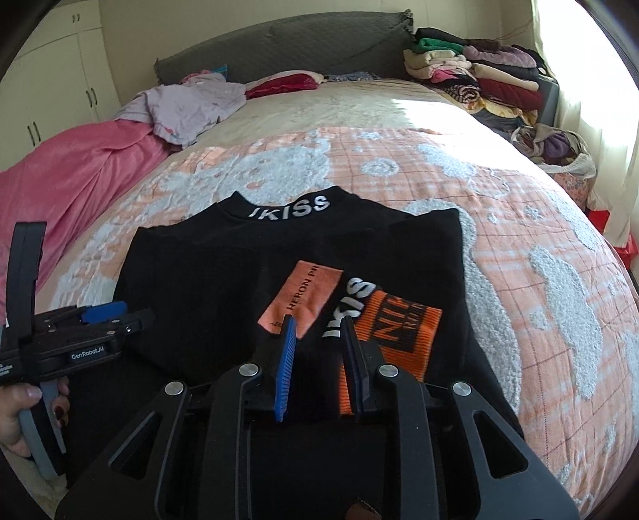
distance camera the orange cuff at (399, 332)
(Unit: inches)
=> 5.9 in
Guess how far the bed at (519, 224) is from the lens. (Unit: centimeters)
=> 23.5 cm
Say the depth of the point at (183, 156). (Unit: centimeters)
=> 58.9 cm
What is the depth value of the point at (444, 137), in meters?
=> 0.449 m
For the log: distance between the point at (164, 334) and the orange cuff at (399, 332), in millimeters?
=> 182 mm
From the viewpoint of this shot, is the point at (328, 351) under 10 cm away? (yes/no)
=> No
